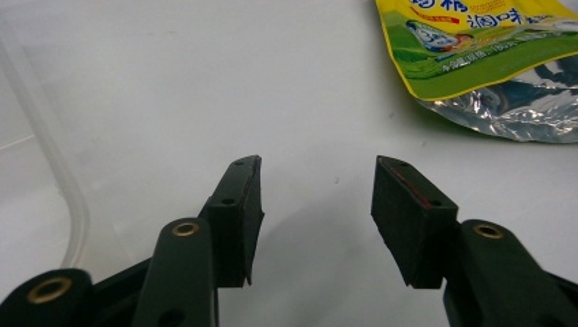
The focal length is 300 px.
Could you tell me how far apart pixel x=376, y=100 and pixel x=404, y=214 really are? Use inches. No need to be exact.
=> About 4 in.
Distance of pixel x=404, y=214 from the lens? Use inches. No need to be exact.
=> About 3 in.
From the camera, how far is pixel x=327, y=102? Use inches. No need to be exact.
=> About 6 in.
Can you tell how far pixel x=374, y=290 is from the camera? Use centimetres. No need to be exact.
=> About 10 cm.
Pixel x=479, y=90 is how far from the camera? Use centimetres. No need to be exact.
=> About 14 cm.
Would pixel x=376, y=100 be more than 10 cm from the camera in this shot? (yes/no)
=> Yes.
